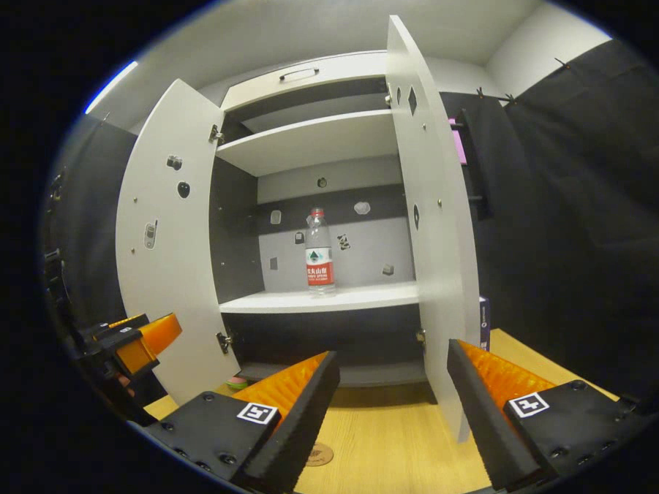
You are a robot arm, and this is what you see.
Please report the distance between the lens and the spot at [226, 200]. It's about 63.4 centimetres away.
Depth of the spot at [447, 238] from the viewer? It's about 20.1 centimetres away.
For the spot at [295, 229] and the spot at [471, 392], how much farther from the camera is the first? Around 72.2 centimetres deeper.
